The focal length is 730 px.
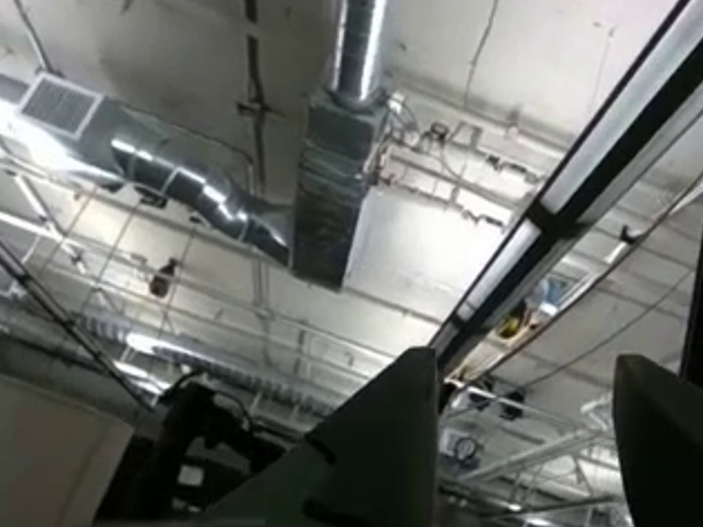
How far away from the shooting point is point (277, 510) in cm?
6.3

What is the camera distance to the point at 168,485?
1138 mm

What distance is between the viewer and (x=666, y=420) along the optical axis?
8.0cm

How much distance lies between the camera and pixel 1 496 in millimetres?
555

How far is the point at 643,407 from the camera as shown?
8.7 centimetres

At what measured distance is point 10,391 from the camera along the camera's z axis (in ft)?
1.873

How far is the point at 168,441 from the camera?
1.147 metres

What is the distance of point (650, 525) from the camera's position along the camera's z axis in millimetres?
86
